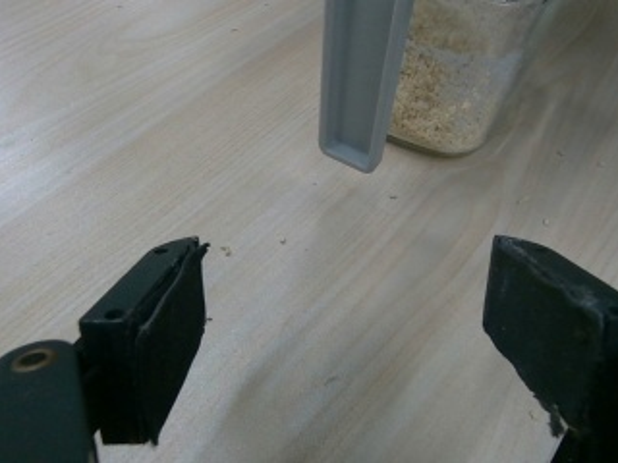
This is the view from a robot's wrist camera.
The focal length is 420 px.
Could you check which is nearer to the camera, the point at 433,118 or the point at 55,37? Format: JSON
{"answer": "point at 433,118"}
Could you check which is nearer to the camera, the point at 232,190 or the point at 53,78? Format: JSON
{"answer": "point at 232,190"}
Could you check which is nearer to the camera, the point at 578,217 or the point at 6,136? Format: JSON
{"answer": "point at 578,217"}
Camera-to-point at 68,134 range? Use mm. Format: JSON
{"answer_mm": 187}
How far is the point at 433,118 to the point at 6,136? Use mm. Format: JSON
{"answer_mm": 184}
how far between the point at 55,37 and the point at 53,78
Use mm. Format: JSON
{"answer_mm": 37}
